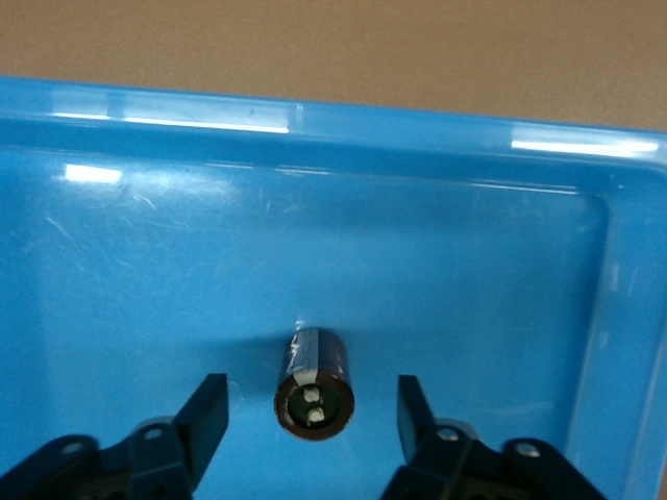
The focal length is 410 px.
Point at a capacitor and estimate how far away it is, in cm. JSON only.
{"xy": [314, 401], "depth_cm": 14.7}
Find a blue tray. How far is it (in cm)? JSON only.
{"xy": [480, 255], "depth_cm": 18.4}
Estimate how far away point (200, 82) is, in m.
0.17
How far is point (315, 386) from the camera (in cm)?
14.6
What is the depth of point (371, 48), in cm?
16.7
